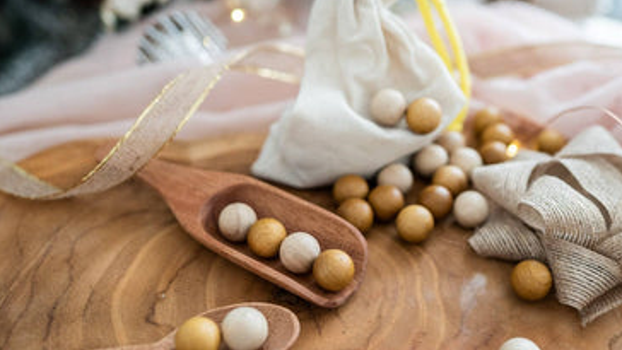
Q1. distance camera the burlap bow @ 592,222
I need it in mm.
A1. 253 mm

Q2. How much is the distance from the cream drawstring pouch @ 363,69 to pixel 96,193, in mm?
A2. 116 mm

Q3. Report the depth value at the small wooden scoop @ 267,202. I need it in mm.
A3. 280 mm

